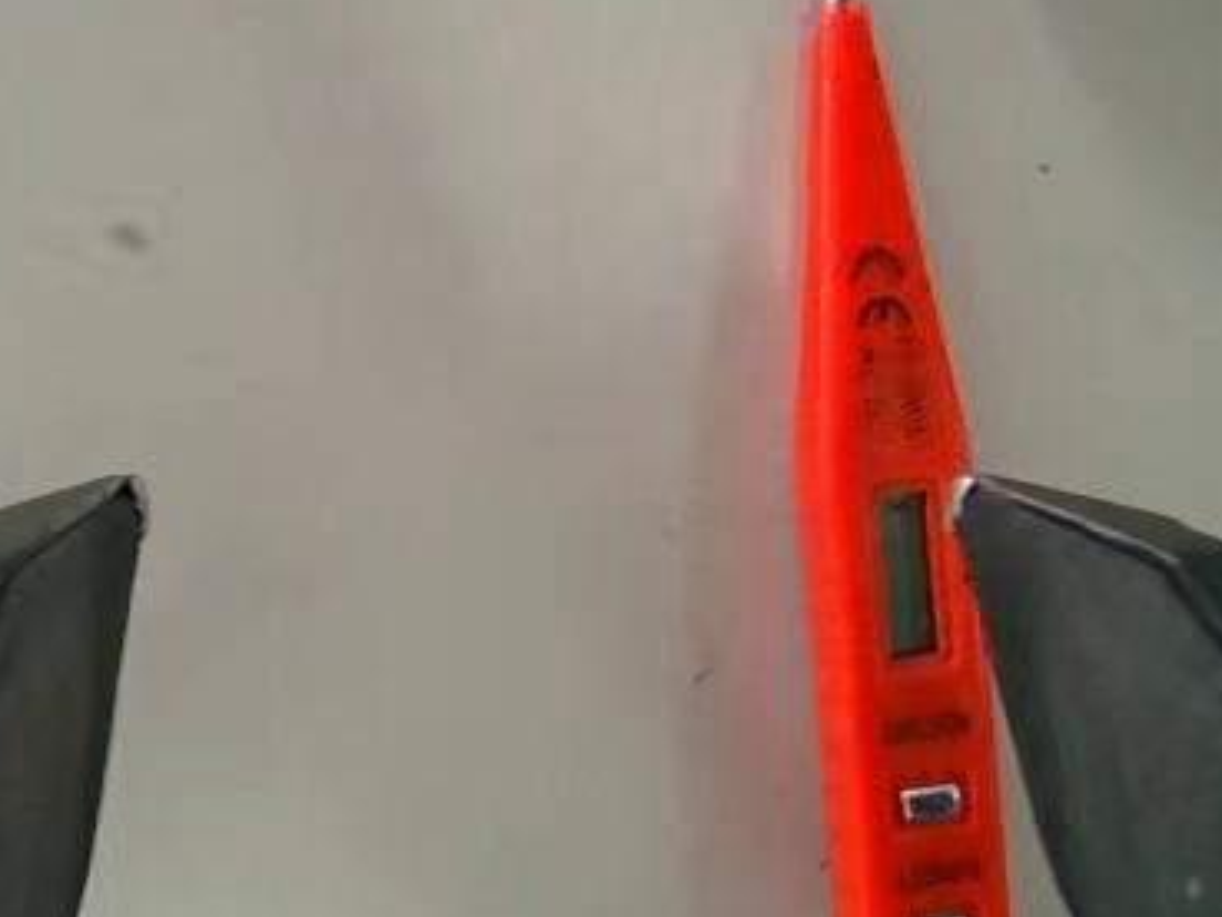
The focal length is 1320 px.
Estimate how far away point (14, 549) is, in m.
0.079
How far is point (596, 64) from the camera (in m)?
0.124
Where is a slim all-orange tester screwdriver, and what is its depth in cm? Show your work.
Position in the image: (881, 420)
Endpoints: (795, 426), (960, 410)
Size in pixels = √((960 − 795)² + (426 − 410)²) = 166 px
True size ≈ 1.6 cm
Depth = focal length × true size ÷ size in pixels = 1320 × 1.6 ÷ 166 = 12.7 cm
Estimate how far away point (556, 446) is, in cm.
12.7
